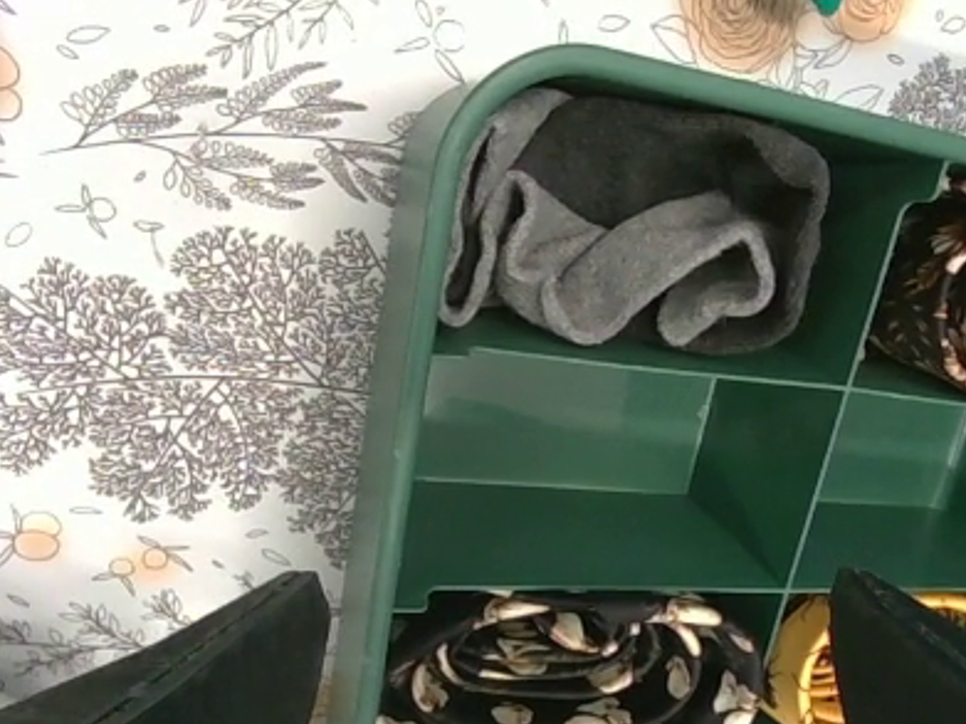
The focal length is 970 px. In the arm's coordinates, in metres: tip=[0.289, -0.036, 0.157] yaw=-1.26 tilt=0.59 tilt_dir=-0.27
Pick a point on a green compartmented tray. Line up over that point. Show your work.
Green compartmented tray: pixel (529, 460)
Where the gripper would land: (403, 351)
Error right in the picture ≈ 0.037 m
Error up in the picture ≈ -0.039 m
Picture right, in the arm's axes = (cos(yaw), sin(yaw)) = (cos(-1.26), sin(-1.26)) = (0.306, -0.952)
Picture up, in the arm's axes = (-sin(yaw), cos(yaw)) = (0.952, 0.306)
Move = error right * picture right + error up * picture up = 0.037 * (0.306, -0.952) + (-0.039) * (0.952, 0.306) = (-0.026, -0.047) m
Goal = tip + move = (0.289, -0.036) + (-0.026, -0.047) = (0.263, -0.083) m
Length of the move = sqrt((-0.026)^2 + (-0.047)^2) = 0.054 m
Lined up already (within 0.02 m)? 0.054 >= 0.02, so no
